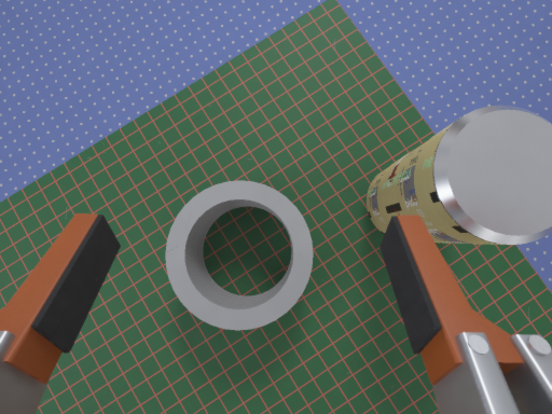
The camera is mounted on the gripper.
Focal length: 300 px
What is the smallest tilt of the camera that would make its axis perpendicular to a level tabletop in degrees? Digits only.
6

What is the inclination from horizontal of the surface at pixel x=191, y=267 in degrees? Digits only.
89

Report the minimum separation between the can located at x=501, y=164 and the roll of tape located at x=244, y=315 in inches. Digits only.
2.2

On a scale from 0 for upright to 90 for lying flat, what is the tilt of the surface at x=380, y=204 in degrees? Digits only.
0

